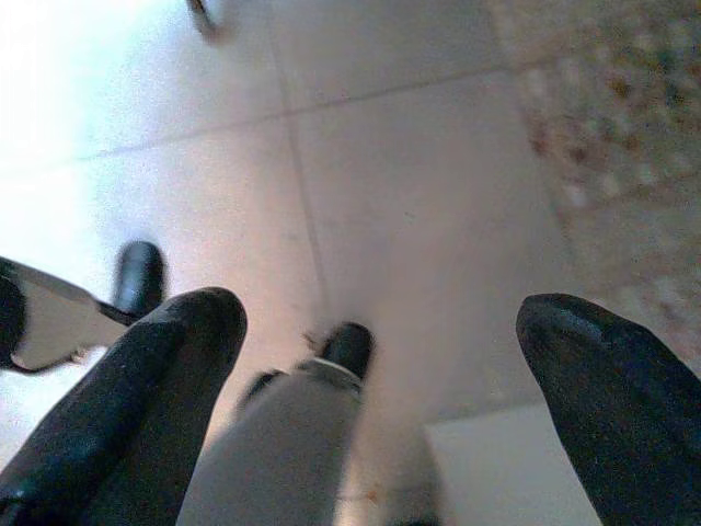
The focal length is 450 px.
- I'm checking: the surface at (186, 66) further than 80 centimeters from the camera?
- no
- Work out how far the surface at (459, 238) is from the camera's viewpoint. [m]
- 0.629 meters
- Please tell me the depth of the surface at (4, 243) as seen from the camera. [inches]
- 25.8 inches
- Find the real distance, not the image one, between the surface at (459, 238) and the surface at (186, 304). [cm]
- 57.5 centimeters
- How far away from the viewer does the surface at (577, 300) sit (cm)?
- 8.8 centimeters
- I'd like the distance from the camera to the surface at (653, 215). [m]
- 0.616 meters
